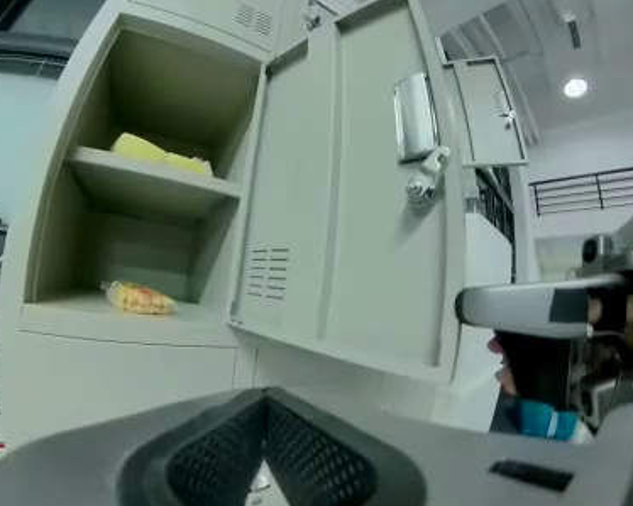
<question>I want to know how far the open locker at (159, 190) is from the spot at pixel (464, 398).
(1) 334.1 in
(2) 74.4 in
(3) 35.1 in
(4) 157.7 in</question>
<answer>(3) 35.1 in</answer>
<question>The open locker at (159, 190) is how far from the camera?
(1) 14.0 in
(2) 6.4 in</question>
<answer>(1) 14.0 in</answer>
<question>Is it the spot at pixel (324, 209) or the spot at pixel (464, 398) that's closer to the camera?
(1) the spot at pixel (464, 398)
(2) the spot at pixel (324, 209)</question>
<answer>(2) the spot at pixel (324, 209)</answer>
<question>Camera-wise, the spot at pixel (418, 408) or the door at (369, 190), which is closer?
(1) the door at (369, 190)
(2) the spot at pixel (418, 408)</question>
<answer>(1) the door at (369, 190)</answer>
<question>From the door at (369, 190), how far is the spot at pixel (290, 95)?
(1) 8.2 in
(2) 2.0 in
(3) 3.2 in
(4) 5.1 in</question>
<answer>(1) 8.2 in</answer>
